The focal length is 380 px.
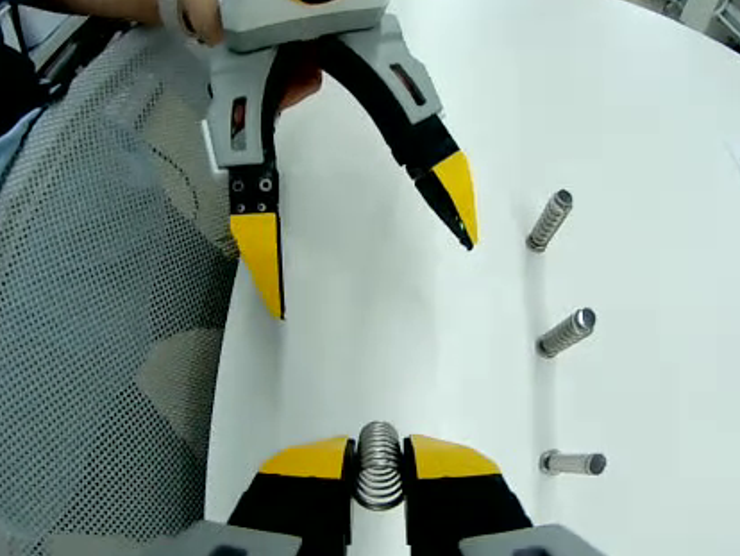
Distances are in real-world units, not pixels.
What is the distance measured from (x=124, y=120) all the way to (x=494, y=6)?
0.522 metres

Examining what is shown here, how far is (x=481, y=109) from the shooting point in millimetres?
329

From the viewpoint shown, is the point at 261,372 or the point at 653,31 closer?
the point at 261,372

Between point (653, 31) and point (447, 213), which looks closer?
point (447, 213)

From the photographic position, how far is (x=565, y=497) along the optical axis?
0.614 ft

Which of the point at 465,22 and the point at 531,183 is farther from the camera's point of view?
the point at 465,22

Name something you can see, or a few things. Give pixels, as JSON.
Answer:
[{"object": "mesh office chair", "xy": [72, 358]}]

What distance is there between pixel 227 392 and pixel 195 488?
85 mm

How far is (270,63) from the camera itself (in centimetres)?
15.1

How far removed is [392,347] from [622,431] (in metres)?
0.174

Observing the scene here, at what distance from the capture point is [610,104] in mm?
336

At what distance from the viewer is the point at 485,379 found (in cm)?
22.5

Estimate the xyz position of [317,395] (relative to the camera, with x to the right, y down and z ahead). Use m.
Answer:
(-0.033, 0.074, 0.226)

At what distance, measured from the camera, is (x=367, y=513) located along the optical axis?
0.194 m

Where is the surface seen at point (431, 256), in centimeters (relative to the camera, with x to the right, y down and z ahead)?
(4.4, -1.5, 26.4)

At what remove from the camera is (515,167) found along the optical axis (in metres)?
0.296

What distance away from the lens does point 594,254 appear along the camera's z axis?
0.846ft

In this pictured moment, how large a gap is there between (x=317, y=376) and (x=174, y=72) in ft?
0.845
